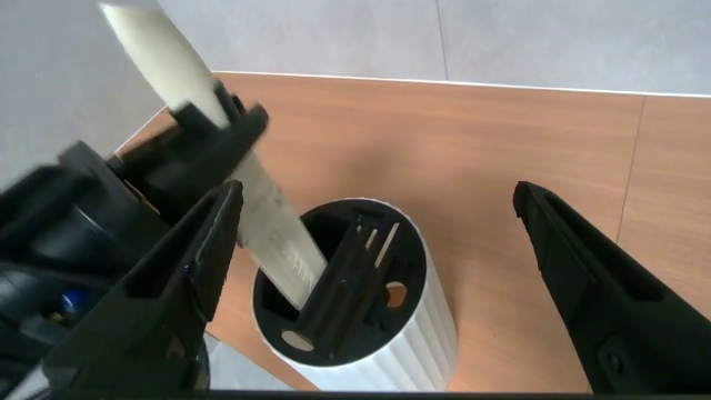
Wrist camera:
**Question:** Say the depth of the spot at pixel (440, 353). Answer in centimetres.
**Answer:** 32.7 cm

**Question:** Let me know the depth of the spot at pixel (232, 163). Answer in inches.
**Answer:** 7.8 in

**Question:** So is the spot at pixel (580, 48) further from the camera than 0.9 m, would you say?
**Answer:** no

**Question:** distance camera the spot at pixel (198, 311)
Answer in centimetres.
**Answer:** 8.7 cm

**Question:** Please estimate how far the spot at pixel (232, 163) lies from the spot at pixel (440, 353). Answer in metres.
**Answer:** 0.251 m

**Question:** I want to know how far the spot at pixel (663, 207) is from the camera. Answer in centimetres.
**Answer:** 45.4 cm

